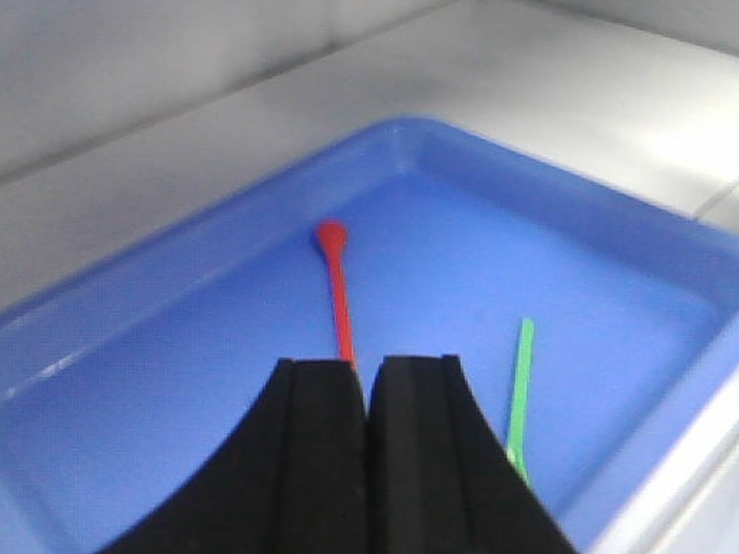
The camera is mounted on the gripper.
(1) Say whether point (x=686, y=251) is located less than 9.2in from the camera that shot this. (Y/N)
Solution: N.
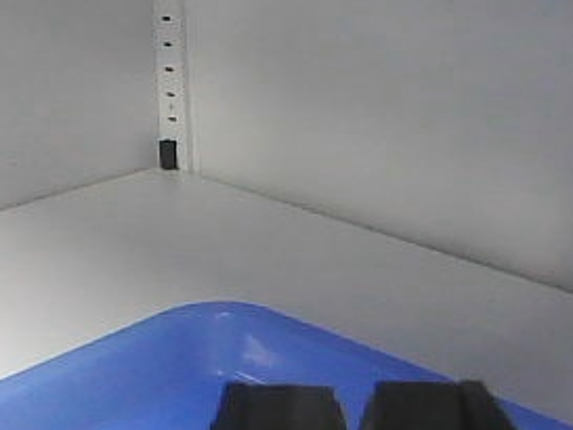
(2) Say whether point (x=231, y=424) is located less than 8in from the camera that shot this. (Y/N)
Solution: Y.
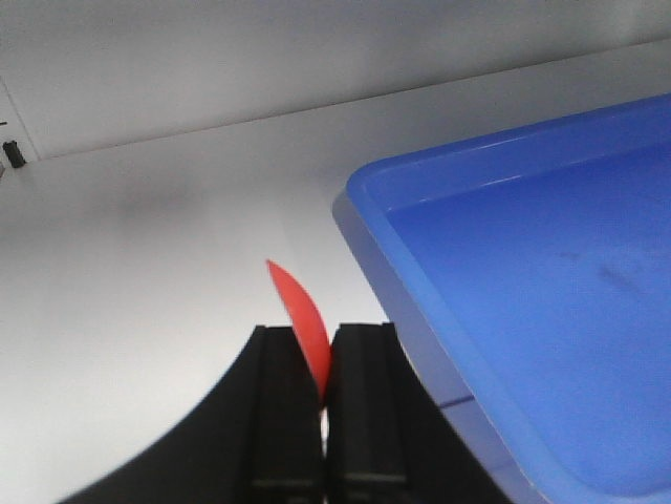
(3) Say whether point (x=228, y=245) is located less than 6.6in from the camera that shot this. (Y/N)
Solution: N.
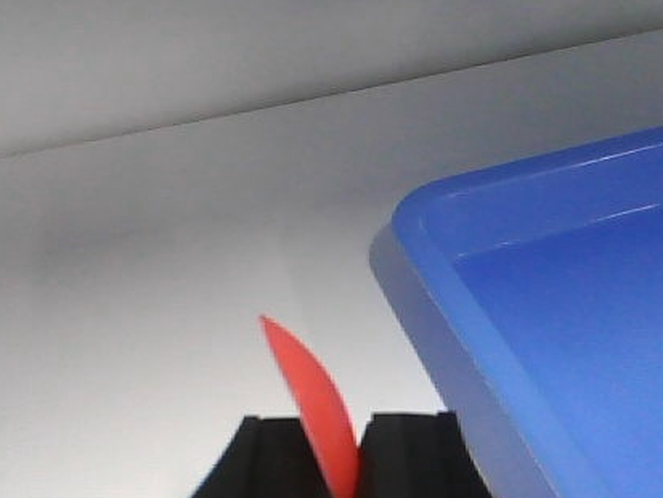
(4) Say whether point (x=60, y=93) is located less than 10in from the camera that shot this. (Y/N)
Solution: N.
